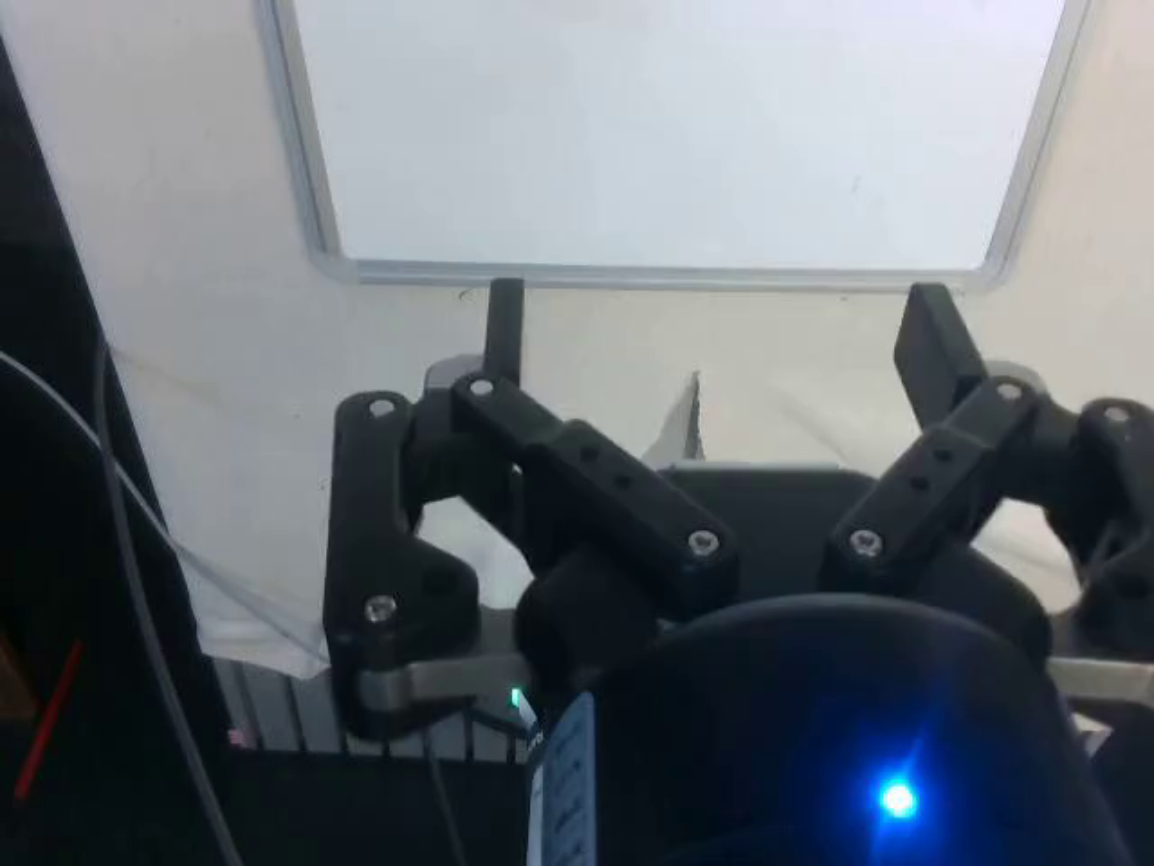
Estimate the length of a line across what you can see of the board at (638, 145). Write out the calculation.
Physical size ≈ 39.0 cm
Edges: (289, 145), (1043, 145)
Apparent size = 1043 - 289 = 754 px
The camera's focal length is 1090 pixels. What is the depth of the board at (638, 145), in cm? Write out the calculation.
Distance = focal length * physical size / apparent size = 1090 * 39.0 / 754 = 56.4 cm
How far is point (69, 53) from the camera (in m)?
0.55
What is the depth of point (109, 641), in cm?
98.3
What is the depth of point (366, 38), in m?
0.54
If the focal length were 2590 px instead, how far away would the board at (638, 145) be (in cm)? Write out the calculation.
Distance = focal length * physical size / apparent size = 2590 * 39.0 / 754 = 134.0 cm
